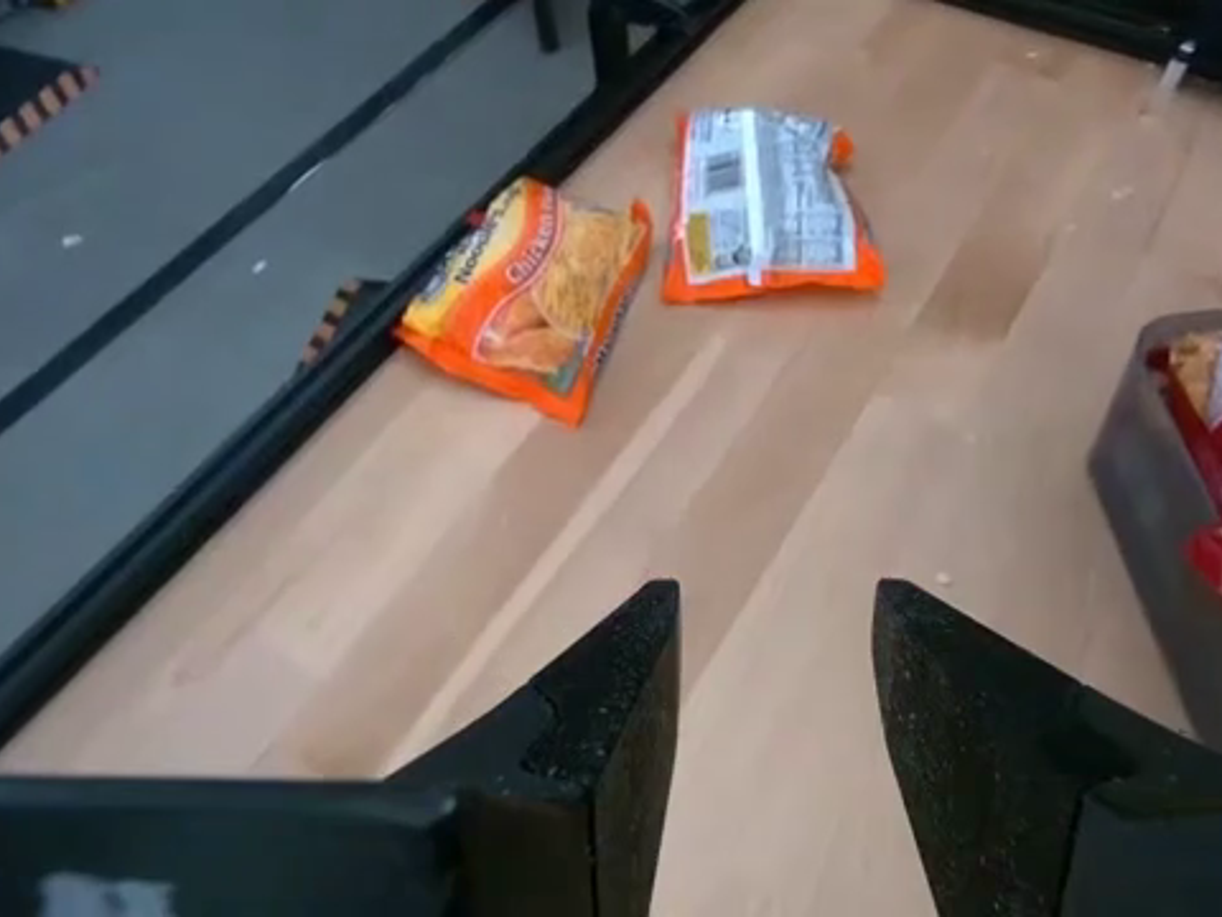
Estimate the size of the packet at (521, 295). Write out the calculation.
Physical size: about 11.4 cm
Edges: (484, 386), (562, 198)
Apparent size = sqrt((562 - 484)^2 + (386 - 198)^2) = 204 px
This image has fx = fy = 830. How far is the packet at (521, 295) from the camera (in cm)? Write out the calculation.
Distance = focal length * physical size / apparent size = 830 * 11.4 / 204 = 46.4 cm
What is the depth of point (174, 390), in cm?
150.9
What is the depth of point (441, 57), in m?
2.01
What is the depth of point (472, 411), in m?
0.43
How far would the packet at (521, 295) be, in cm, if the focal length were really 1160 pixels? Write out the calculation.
Distance = focal length * physical size / apparent size = 1160 * 11.4 / 204 = 64.8 cm
